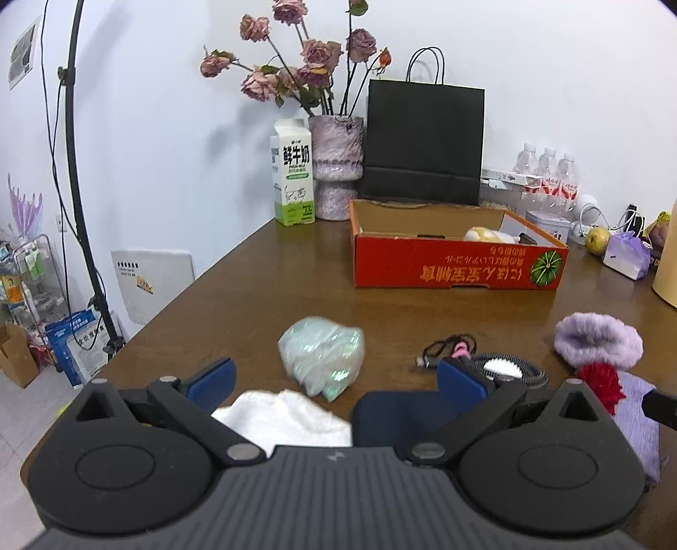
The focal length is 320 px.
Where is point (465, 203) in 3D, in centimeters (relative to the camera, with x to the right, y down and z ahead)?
(28.1, -17.1, 64.1)

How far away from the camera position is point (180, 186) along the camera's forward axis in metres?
0.865

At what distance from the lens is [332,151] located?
635 millimetres

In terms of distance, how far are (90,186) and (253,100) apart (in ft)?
2.568

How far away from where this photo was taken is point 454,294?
39.9 cm

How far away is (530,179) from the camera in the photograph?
1.817 ft

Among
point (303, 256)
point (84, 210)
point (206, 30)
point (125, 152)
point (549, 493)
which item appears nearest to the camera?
point (549, 493)

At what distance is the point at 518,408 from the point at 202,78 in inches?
38.82

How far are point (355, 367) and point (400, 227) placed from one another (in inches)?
16.97

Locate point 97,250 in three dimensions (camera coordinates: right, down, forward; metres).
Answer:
(-1.004, -0.132, 1.045)

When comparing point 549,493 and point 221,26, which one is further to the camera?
point 221,26

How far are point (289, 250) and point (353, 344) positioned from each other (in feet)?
1.149

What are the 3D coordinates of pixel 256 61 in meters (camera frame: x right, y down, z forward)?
(-0.213, -0.582, 0.671)

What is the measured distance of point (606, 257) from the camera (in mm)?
506

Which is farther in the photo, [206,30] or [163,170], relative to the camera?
[163,170]

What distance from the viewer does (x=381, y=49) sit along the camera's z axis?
2.011 ft

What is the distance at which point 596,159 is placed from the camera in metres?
0.599

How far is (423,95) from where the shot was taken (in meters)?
0.565

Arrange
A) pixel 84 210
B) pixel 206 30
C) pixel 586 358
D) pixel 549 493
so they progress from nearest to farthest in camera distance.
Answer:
pixel 549 493 < pixel 586 358 < pixel 206 30 < pixel 84 210

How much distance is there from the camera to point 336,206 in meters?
0.701

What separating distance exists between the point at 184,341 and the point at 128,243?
95.2 cm

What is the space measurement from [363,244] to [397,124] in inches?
14.67

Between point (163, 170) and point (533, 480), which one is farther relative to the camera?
point (163, 170)
